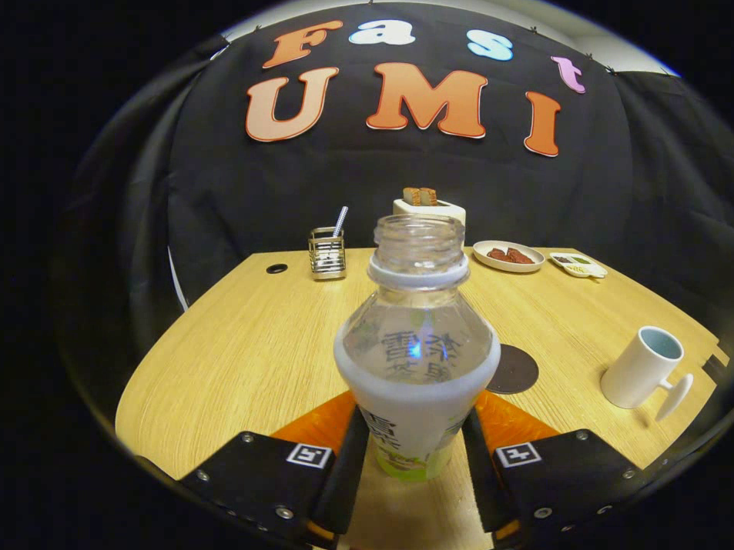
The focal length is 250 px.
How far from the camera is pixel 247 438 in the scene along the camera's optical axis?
7.1 cm

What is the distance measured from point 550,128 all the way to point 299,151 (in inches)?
34.98

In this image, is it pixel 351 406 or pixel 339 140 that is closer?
pixel 351 406

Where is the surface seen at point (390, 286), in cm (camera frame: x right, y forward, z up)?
(0.7, 7.9, -0.4)

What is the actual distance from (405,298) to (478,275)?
49.4 centimetres

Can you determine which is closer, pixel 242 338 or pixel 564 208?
pixel 242 338

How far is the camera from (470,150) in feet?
2.100

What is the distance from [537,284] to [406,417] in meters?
0.530

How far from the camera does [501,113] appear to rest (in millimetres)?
581

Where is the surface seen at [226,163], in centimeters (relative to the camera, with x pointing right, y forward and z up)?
(-48.4, 65.9, 41.5)

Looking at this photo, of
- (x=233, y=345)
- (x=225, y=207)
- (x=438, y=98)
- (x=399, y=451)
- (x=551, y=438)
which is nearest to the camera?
(x=551, y=438)

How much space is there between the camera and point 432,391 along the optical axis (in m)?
0.071

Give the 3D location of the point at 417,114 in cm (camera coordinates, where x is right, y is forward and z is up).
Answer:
(11.6, 59.1, 54.7)

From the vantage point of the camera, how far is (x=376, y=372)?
0.258 feet

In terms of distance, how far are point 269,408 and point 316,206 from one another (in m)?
0.644

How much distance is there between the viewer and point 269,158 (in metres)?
0.661

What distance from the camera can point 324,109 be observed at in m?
0.591

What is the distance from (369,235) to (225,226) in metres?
0.501

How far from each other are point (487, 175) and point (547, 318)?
569 millimetres

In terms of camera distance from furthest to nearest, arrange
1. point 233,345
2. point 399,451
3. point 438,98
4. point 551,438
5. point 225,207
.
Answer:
point 225,207, point 438,98, point 233,345, point 399,451, point 551,438

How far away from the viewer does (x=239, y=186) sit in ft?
2.291

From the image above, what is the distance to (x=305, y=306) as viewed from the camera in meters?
0.429

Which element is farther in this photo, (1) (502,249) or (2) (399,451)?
(1) (502,249)
